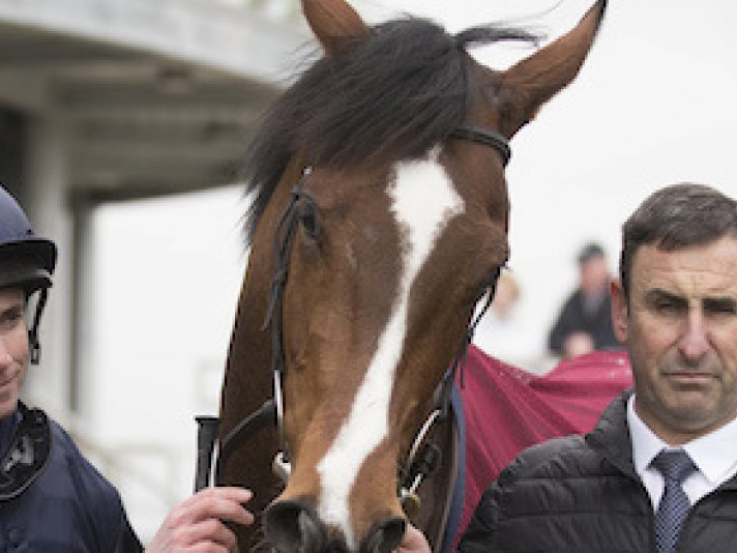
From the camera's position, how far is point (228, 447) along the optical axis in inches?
120

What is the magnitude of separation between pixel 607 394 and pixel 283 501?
170 centimetres

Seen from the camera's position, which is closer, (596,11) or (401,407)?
(401,407)

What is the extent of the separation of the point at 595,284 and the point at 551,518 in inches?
426

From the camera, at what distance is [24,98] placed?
15230mm

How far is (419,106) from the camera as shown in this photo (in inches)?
115

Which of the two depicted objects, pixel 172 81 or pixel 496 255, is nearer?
pixel 496 255

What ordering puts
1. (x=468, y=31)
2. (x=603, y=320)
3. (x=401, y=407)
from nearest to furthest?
(x=401, y=407) < (x=468, y=31) < (x=603, y=320)

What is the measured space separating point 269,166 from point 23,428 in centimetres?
54

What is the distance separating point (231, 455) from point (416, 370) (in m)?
0.46

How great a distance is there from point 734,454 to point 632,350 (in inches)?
7.7

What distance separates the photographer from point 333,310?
2.76 metres

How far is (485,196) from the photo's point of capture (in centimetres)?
295

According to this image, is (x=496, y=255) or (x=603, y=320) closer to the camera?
(x=496, y=255)

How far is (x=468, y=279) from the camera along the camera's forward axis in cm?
284

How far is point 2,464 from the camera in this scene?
3.06 metres

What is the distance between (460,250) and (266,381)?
0.37 metres

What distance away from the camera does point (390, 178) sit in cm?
287

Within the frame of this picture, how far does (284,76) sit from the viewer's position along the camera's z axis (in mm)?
3350

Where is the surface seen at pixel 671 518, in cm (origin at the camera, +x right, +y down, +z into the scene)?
(41, 33, 283)

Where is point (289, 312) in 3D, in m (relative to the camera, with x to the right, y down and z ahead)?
(-0.11, 0.05, 2.85)

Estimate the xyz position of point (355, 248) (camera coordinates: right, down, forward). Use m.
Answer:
(-0.02, -0.04, 2.80)

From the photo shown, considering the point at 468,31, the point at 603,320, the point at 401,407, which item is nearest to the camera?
the point at 401,407
